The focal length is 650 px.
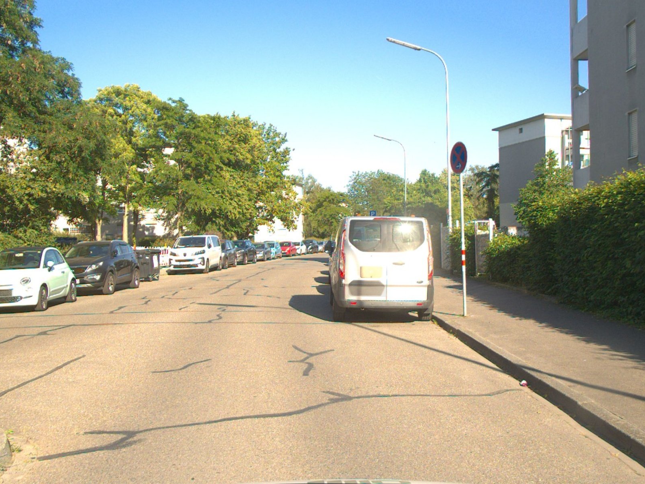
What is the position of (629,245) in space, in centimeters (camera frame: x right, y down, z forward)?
(502, 4, 1064)

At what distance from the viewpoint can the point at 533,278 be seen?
16.2m

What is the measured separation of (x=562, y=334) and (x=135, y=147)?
184ft

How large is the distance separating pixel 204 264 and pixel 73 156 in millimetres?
8503

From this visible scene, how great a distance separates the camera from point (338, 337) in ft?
34.5

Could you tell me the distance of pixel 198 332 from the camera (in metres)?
11.1

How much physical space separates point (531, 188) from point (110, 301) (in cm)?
6881

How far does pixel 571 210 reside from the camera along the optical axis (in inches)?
516

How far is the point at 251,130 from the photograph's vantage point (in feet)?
244

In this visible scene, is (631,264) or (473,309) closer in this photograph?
(631,264)

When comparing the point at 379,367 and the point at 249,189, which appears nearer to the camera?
the point at 379,367

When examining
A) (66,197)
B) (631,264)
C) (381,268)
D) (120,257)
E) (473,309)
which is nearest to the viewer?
(631,264)

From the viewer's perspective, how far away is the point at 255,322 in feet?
39.9

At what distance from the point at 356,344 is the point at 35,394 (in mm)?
4611

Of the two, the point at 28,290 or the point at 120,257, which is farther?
the point at 120,257

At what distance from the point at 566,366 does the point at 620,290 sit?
4450 millimetres

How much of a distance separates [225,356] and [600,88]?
63.8 ft

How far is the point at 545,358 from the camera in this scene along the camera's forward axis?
7.98m

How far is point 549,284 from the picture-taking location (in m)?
15.3

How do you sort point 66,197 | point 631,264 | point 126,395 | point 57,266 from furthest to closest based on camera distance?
point 66,197, point 57,266, point 631,264, point 126,395

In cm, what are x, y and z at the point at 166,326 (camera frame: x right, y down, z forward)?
(-284, 146, 1191)

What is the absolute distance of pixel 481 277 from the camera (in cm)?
2134

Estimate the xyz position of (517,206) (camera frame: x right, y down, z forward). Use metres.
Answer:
(23.67, -4.10, 79.08)
